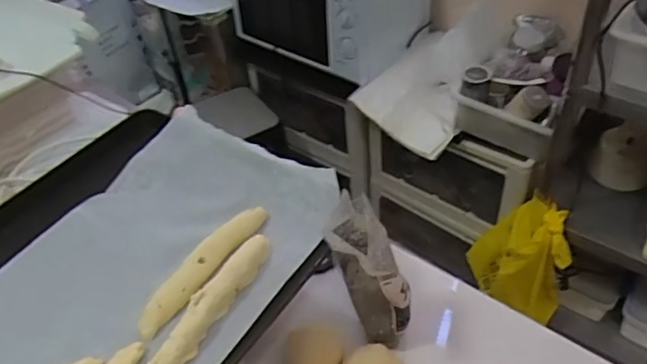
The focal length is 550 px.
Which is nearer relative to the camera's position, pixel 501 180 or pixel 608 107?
pixel 608 107

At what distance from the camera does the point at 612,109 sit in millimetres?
1012

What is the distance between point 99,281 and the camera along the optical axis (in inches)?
25.60

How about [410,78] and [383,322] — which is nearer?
[383,322]

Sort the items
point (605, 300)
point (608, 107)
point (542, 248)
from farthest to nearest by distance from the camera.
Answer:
point (605, 300)
point (542, 248)
point (608, 107)

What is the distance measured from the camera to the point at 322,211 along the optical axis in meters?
0.645

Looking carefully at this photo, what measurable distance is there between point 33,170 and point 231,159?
1.128 feet

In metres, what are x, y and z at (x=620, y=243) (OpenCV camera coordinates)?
(0.707, 0.146, 1.303)

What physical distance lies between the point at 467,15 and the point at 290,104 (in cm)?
62.6

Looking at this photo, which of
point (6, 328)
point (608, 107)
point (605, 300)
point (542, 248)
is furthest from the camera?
point (605, 300)

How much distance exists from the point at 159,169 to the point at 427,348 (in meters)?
0.426

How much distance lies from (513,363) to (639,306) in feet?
2.957

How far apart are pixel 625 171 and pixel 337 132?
786mm

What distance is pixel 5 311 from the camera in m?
0.606

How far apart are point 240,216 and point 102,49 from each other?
1759mm

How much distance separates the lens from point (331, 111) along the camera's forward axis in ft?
5.239

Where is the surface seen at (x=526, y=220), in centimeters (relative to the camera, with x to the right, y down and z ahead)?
(47.7, 9.0, 128.4)

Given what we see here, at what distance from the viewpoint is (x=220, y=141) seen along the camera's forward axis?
2.506 feet

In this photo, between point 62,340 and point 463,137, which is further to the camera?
point 463,137

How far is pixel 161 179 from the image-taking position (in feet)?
2.458

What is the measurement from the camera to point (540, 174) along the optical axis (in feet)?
4.214

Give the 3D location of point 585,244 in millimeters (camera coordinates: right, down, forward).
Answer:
(593, 140, 1235)

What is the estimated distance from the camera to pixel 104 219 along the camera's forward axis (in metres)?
0.699
